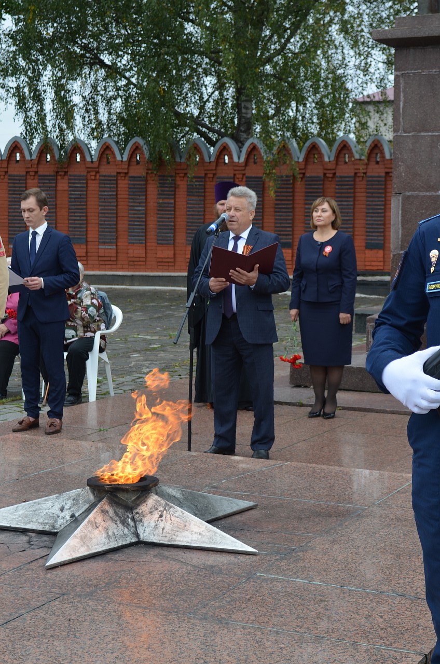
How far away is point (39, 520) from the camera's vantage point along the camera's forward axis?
434 cm

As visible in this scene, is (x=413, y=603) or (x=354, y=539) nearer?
(x=413, y=603)

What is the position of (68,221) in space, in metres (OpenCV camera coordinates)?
(-4.37, -3.18, 25.16)

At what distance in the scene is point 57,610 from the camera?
3.33 meters

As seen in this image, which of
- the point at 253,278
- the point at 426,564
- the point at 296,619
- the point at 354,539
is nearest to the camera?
the point at 426,564

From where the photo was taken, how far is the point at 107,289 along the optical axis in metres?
24.0

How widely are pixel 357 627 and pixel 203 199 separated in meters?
21.3

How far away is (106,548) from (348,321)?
4.18 meters

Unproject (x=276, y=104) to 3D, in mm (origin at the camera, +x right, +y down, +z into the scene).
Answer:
(1509, -6055, 23125)

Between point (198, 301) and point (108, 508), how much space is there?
161 inches

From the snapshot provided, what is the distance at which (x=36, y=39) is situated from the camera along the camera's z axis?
76.9 feet

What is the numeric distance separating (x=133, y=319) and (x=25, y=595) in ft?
43.1

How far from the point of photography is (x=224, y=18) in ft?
70.1

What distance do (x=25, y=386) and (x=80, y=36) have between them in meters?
18.5

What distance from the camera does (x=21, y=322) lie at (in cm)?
705

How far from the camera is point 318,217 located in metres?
7.64

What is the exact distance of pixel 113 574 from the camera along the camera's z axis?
12.2ft

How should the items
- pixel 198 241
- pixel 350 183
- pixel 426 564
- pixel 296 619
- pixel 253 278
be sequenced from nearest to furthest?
pixel 426 564
pixel 296 619
pixel 253 278
pixel 198 241
pixel 350 183

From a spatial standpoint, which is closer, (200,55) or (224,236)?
(224,236)

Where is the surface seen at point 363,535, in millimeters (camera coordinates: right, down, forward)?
(699, 987, 4230)

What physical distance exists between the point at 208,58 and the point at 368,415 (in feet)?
58.3

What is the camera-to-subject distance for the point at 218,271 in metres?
5.85

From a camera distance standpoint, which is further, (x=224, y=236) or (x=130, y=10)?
(x=130, y=10)
